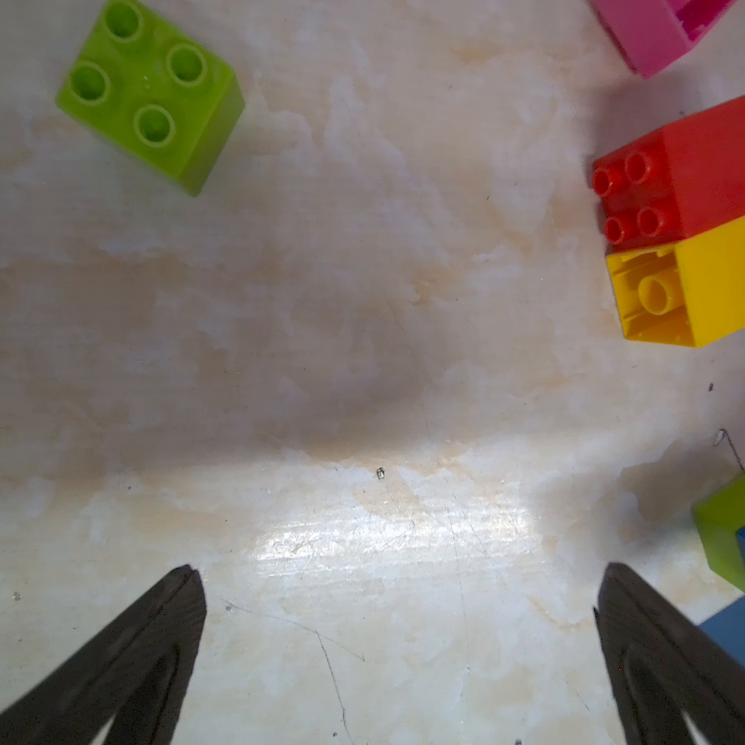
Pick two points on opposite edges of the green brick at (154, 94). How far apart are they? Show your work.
Real size ≈ 3.0 cm
Opposite edges: (121, 146), (190, 39)
Size in pixels = sqrt((190 - 121)^2 + (146 - 39)^2) = 127 px
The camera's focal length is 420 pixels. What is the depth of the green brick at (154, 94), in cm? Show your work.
Distance from the camera = focal length * real size / size in pixels = 420 * 3.0 / 127 = 9.9 cm
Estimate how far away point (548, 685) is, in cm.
17.0
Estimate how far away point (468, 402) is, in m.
0.150
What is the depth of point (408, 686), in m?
0.157
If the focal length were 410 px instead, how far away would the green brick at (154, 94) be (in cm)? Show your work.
Distance from the camera = focal length * real size / size in pixels = 410 * 3.0 / 127 = 9.7 cm
